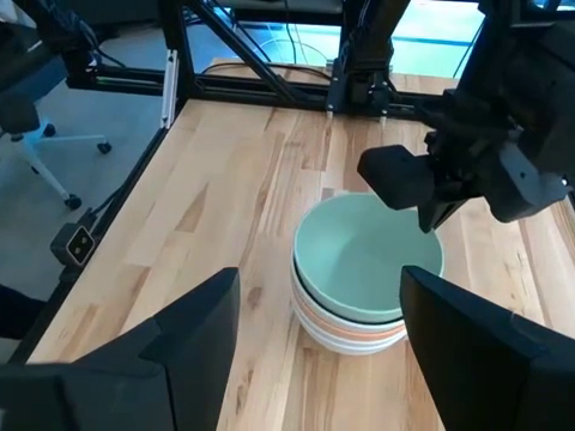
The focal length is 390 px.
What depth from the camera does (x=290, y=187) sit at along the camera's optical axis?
0.67 metres

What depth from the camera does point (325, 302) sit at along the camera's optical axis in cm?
35.4

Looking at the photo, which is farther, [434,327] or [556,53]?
[556,53]

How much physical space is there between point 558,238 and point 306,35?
0.82 metres

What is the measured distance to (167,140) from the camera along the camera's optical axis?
0.76m

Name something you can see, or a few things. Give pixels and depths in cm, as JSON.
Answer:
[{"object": "mint green bowl", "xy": [363, 259], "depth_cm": 41.3}]

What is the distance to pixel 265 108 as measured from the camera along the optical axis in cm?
82.9

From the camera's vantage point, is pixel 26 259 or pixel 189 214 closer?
pixel 189 214

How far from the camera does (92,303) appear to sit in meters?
0.52

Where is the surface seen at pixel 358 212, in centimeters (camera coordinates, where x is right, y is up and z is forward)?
(7.5, 0.3, 40.9)

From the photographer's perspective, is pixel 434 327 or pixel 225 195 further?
pixel 225 195

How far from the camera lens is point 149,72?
0.88 metres

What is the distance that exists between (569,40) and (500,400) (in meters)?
0.25

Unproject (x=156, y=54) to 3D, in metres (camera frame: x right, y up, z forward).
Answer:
(-0.975, 1.197, 2.878)

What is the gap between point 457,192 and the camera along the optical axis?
0.33 meters

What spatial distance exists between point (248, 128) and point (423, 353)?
72.8cm

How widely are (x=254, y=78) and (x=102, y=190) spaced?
1.32 m

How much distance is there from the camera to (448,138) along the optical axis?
322 mm
